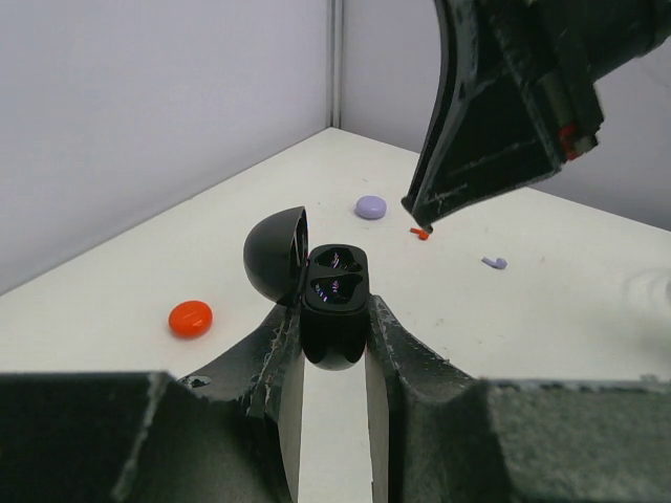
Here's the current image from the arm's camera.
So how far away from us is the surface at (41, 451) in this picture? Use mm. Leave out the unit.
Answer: 31
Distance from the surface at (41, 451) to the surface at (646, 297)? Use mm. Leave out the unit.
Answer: 665
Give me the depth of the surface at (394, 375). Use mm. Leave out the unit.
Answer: 77
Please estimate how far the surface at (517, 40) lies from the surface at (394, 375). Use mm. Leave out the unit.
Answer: 166
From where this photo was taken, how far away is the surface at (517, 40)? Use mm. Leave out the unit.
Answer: 175
